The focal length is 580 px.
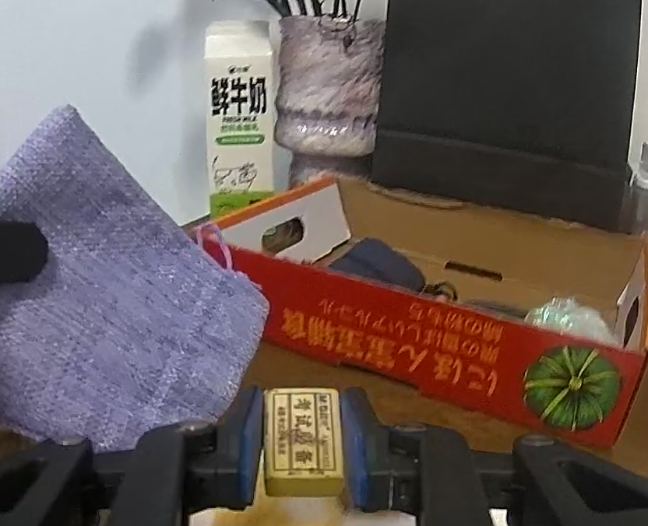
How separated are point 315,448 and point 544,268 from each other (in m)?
0.47

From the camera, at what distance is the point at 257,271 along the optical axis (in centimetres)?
39.8

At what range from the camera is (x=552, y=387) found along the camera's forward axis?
31.4cm

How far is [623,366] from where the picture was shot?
0.944 feet

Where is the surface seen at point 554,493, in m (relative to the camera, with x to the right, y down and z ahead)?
(0.032, 0.032, 0.071)

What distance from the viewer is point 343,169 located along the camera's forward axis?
0.61 m

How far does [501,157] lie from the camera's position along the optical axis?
524 mm

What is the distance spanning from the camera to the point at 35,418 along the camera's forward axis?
16.3cm

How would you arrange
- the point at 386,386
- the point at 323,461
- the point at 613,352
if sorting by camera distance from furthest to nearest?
the point at 386,386 > the point at 613,352 > the point at 323,461

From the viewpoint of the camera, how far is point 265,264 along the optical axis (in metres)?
0.39

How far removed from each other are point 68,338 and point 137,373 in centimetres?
2.9

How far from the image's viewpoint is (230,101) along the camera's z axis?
0.58m

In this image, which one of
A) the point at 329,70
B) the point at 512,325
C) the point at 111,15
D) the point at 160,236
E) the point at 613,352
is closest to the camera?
the point at 160,236

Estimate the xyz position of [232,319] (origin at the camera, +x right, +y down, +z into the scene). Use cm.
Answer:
(-3.5, 2.2, 22.1)

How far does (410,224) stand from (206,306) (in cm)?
39.1

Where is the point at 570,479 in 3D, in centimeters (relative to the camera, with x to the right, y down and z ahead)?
(3.8, 3.3, 7.9)

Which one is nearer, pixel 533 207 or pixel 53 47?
pixel 533 207

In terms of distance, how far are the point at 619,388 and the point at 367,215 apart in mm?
351

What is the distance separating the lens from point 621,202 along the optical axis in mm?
477

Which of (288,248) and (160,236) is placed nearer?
(160,236)

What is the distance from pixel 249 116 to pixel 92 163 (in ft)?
1.41

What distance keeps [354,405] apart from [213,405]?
0.11m
